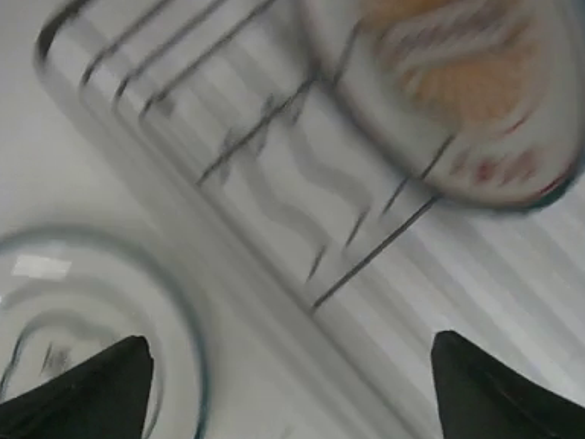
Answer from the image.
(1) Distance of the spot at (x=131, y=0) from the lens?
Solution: It's 17.1 inches away.
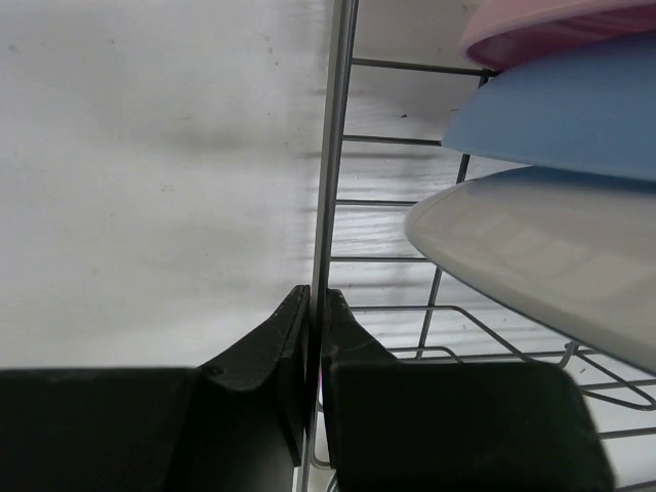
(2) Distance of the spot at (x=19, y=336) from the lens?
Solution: It's 8.7 inches away.
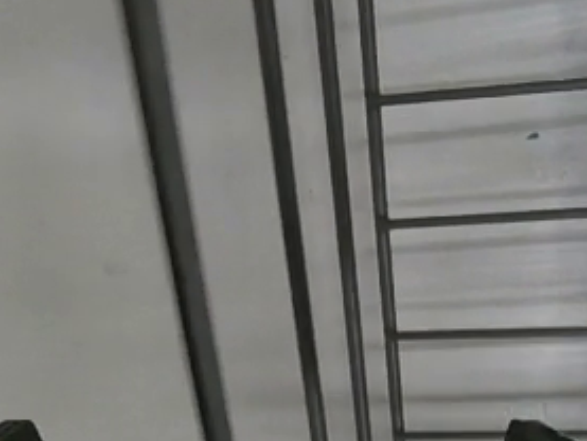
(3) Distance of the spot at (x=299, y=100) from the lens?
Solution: It's 8.7 inches away.
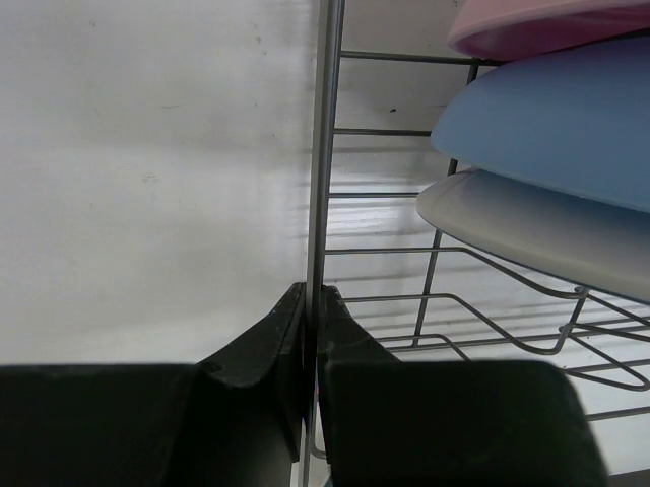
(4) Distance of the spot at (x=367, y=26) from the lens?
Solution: It's 6.9 inches away.
